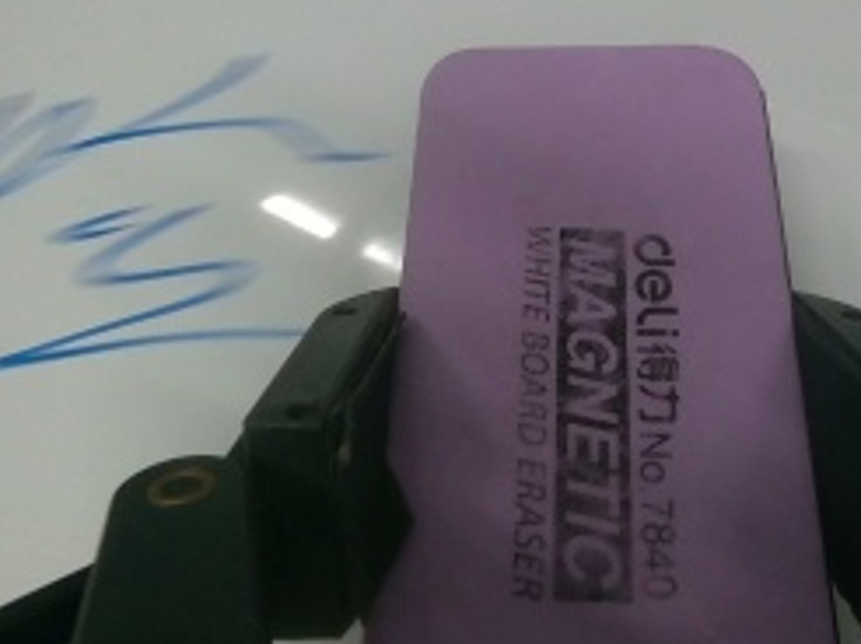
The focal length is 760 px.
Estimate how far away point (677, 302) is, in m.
0.085
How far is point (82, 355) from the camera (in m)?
0.127
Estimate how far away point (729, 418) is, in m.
0.081
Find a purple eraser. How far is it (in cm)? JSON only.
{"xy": [603, 600], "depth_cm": 7.5}
